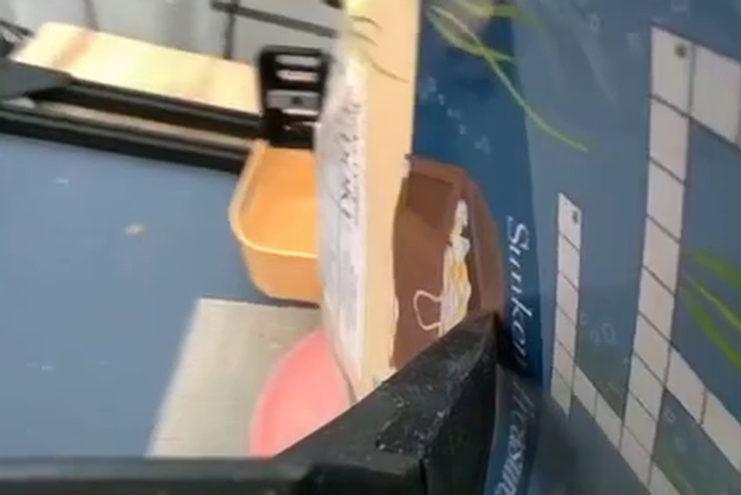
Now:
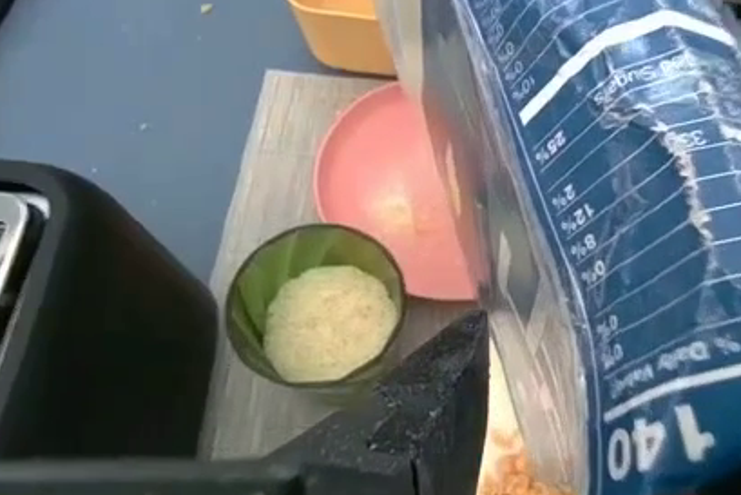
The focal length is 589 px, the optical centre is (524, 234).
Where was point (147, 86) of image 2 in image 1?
[58, 317]
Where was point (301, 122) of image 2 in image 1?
[236, 358]
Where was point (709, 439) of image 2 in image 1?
moved
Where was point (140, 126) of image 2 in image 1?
[43, 366]
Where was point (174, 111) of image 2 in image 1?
[88, 347]
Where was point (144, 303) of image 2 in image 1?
out of view
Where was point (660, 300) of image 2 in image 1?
moved
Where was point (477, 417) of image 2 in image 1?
on the gripper
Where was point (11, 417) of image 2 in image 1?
out of view
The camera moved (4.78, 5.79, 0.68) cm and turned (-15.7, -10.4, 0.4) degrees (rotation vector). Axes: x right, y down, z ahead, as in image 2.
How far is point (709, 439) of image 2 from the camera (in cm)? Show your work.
Match in image 1: it moved, so can't triangulate
Depth ≈ 6.3 cm
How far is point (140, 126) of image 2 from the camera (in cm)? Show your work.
Match in image 1: (43, 366)
Lens distortion: too large to triangulate
Depth ≈ 44.9 cm
